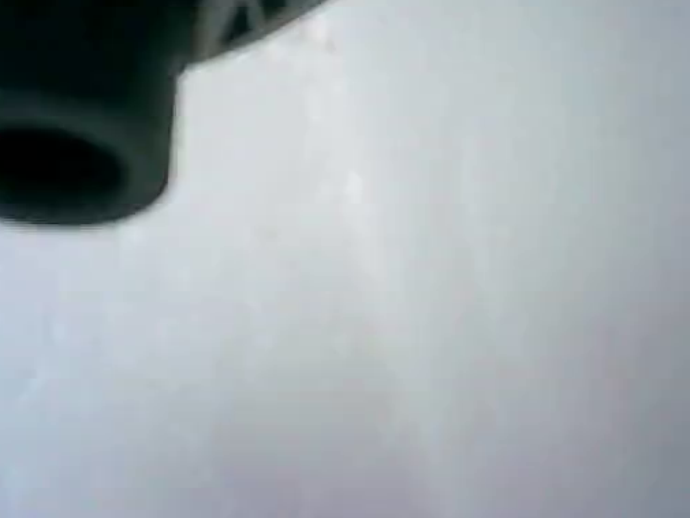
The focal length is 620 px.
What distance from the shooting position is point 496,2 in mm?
194

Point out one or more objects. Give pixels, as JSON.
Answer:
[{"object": "black sleeve", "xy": [44, 125]}]

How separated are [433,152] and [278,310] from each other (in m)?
0.078

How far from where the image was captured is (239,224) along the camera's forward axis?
0.215m

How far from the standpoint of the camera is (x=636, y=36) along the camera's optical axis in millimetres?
194

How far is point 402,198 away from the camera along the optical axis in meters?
0.211

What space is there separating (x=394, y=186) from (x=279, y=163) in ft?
0.131

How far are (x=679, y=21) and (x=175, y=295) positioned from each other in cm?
18.9

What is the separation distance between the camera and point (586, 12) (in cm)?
19.3

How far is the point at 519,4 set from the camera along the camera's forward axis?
19.4 cm

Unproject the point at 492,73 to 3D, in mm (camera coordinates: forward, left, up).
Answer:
(199, -47, 60)

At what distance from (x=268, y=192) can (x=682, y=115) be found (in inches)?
5.39

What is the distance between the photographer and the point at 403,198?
0.691 ft

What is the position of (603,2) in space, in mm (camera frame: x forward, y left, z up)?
(192, -80, 80)

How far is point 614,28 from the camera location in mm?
194
